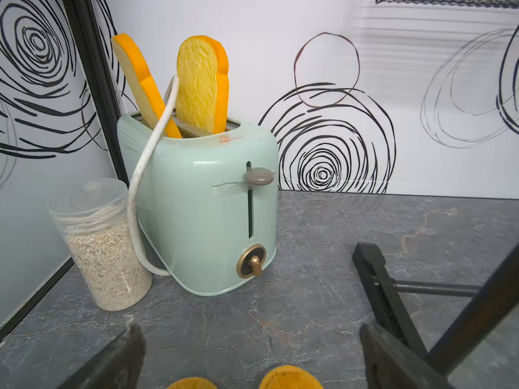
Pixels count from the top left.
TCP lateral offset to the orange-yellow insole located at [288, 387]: Right: 1.2 inches.
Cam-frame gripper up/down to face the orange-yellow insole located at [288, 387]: Down.
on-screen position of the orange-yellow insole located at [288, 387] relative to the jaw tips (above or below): Below.
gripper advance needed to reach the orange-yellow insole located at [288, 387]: 1.7 inches.
